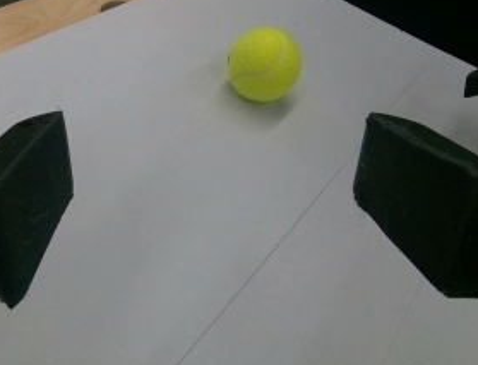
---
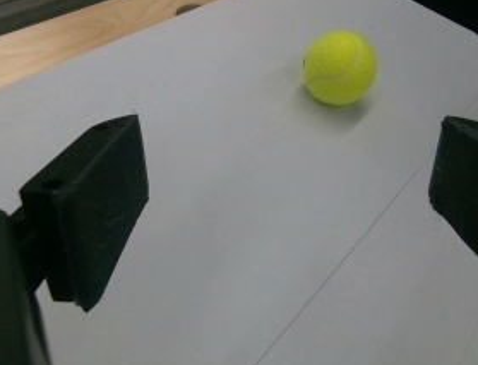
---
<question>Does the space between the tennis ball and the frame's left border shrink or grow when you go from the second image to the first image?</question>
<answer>shrink</answer>
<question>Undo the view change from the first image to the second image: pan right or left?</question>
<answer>right</answer>
